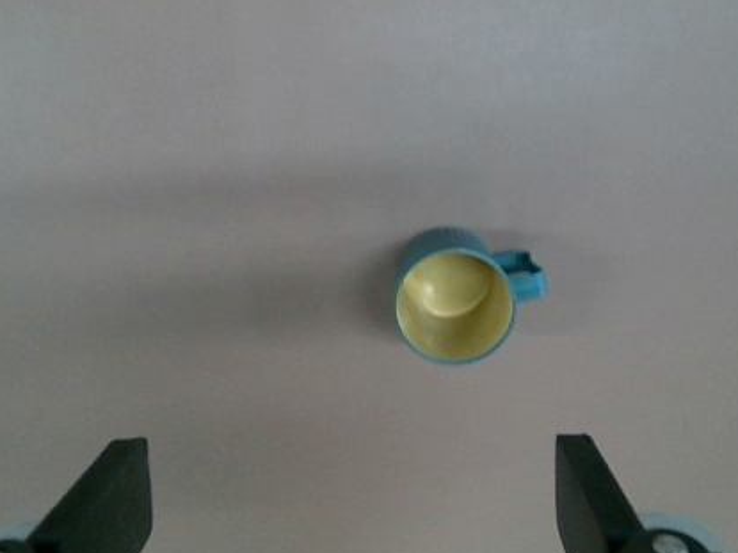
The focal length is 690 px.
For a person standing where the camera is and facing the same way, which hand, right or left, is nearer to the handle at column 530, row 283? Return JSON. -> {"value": "right"}
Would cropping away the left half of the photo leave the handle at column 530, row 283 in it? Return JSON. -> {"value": "yes"}
